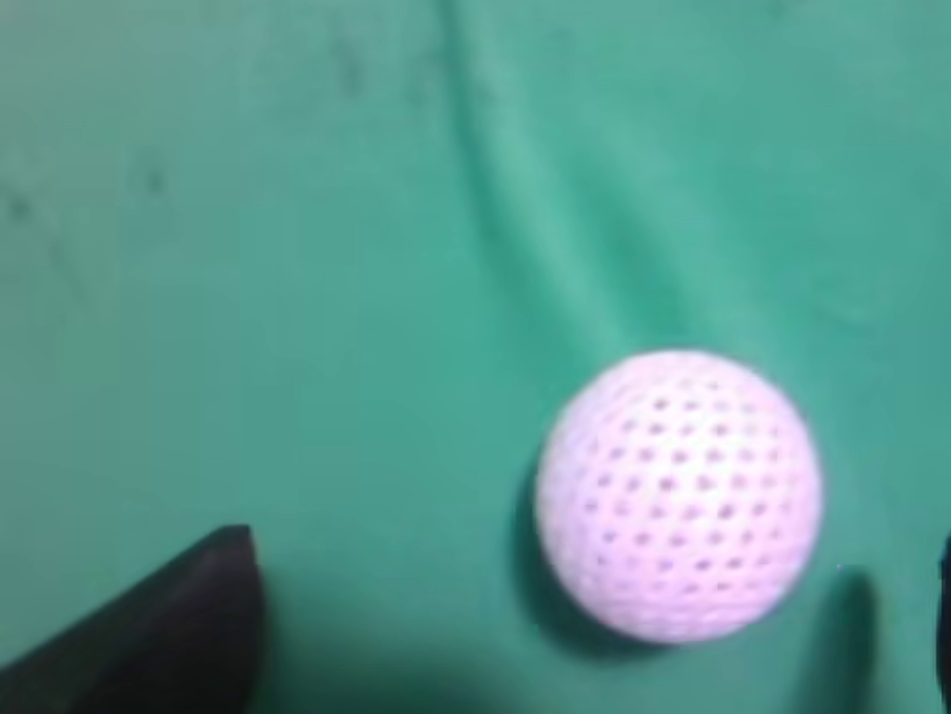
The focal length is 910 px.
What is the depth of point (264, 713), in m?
0.162
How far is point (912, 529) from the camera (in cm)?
15.5
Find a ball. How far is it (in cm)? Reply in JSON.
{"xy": [679, 498], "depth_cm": 11.6}
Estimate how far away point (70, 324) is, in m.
0.149
